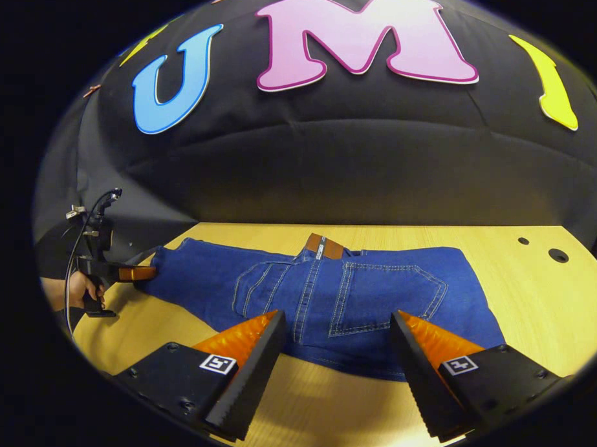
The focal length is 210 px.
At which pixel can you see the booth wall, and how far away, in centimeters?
(374, 166), 34.1 centimeters

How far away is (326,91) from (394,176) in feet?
0.698

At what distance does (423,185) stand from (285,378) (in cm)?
40.1

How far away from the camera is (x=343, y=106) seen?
0.942ft

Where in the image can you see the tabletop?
(542, 295)

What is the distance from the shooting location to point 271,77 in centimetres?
28.2

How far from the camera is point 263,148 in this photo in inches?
15.37

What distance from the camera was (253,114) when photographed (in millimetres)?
345

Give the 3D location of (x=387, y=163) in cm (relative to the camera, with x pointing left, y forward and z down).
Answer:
(-15.3, 32.8, -12.3)

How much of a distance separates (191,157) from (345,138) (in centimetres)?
38.3

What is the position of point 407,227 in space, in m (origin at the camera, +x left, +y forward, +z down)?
(-0.229, 0.394, 0.009)

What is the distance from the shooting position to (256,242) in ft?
1.549

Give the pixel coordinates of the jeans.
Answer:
(335, 295)

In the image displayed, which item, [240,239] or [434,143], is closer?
[434,143]

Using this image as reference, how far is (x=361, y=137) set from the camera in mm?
314

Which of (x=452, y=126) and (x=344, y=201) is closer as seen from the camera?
(x=452, y=126)

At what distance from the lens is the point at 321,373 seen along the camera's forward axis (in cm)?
15.9

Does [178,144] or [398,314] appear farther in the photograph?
[178,144]

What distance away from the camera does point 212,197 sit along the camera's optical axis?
0.527 meters

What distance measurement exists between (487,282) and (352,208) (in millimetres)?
303
